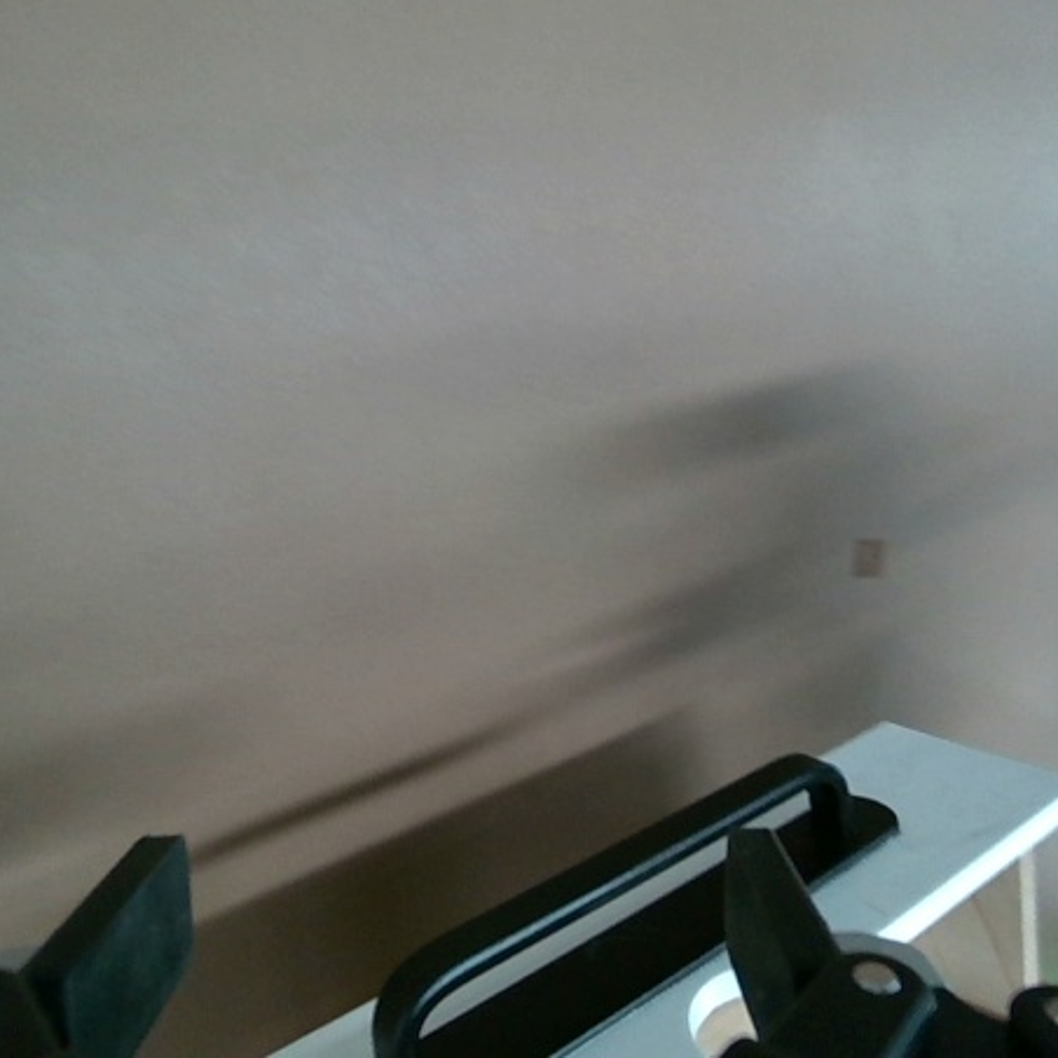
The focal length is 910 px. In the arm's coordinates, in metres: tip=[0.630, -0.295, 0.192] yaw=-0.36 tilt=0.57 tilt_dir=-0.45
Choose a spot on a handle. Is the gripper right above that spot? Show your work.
Handle: pixel (630, 909)
Spot straight below the gripper: (195, 618)
Gap right in the image ≈ 0.105 m
Gap up in the image ≈ -0.090 m
Image right, in the arm's axes = (cos(yaw), sin(yaw)) = (cos(-0.36), sin(-0.36)) = (0.936, -0.352)
Image up, in the arm's axes = (-sin(yaw), cos(yaw)) = (0.352, 0.936)
Move = gap right · image right + gap up · image up = 0.105 · (0.936, -0.352) + (-0.090) · (0.352, 0.936) = (0.067, -0.121) m
Target = tip + move = (0.630, -0.295) + (0.067, -0.121) = (0.697, -0.416) m
Length of the move = √(0.067² + (-0.121)²) = 0.138 m
Lined up (within 0.02 m)? 0.138 ≥ 0.02, so no
